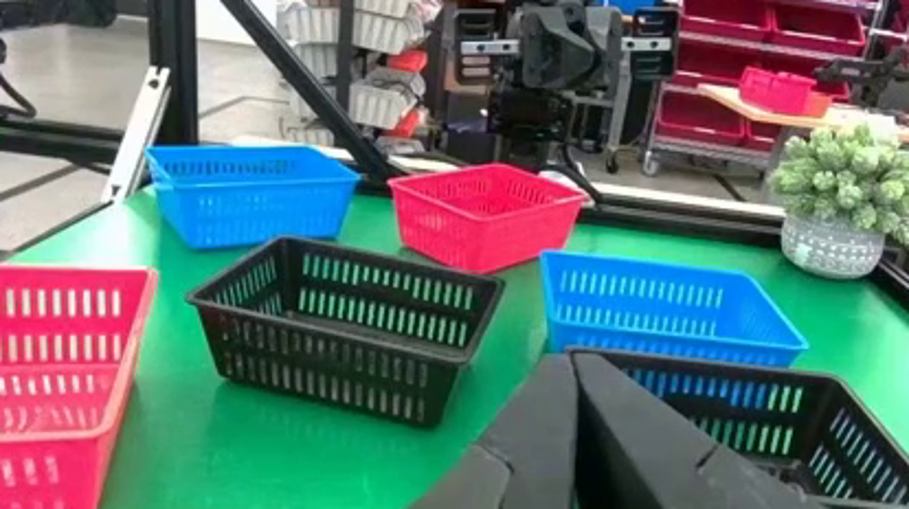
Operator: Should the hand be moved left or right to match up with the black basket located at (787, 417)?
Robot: right
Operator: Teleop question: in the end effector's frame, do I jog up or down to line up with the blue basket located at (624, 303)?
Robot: down
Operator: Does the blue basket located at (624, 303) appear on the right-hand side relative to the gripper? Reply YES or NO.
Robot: YES
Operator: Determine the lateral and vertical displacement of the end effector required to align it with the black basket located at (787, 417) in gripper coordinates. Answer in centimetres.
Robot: right: 14.2 cm, down: 15.4 cm
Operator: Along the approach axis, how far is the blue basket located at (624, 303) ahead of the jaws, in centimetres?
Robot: about 35.8 cm
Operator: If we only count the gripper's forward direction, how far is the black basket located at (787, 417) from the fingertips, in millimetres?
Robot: about 230 mm
